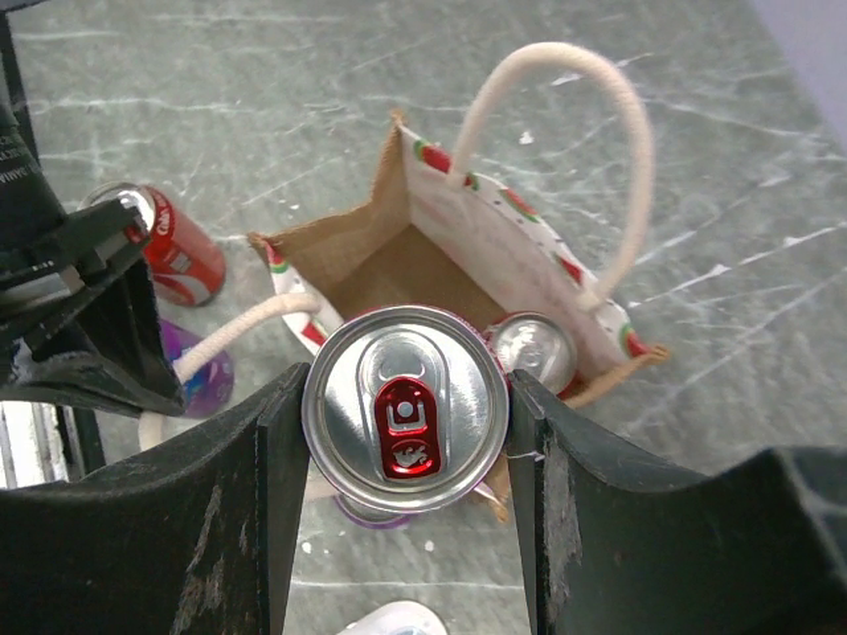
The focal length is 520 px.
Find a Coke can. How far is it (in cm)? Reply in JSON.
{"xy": [527, 343], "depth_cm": 32.0}
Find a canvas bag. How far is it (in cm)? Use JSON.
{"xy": [442, 237], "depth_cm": 43.5}
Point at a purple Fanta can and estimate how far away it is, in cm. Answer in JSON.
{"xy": [209, 386], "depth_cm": 38.6}
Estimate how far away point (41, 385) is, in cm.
18.5
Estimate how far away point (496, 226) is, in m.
0.35
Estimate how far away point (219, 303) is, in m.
0.45
